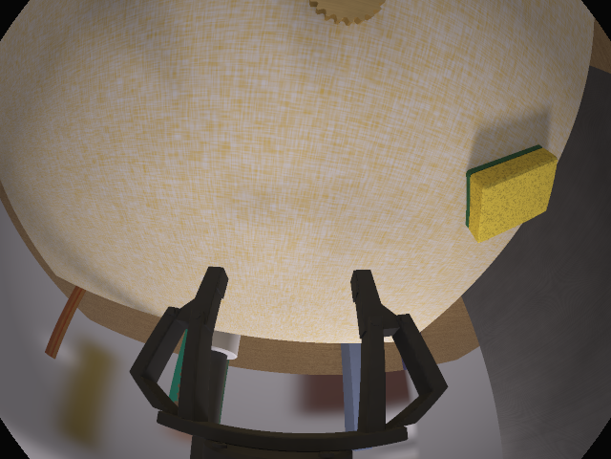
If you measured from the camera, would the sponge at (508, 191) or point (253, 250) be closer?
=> The sponge at (508, 191).
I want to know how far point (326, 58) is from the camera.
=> 10.7 centimeters.
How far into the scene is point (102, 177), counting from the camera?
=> 15.5 centimeters.
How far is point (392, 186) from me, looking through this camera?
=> 16.6 centimeters.
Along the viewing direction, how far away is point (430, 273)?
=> 24.2 centimeters.
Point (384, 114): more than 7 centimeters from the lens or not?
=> Yes.
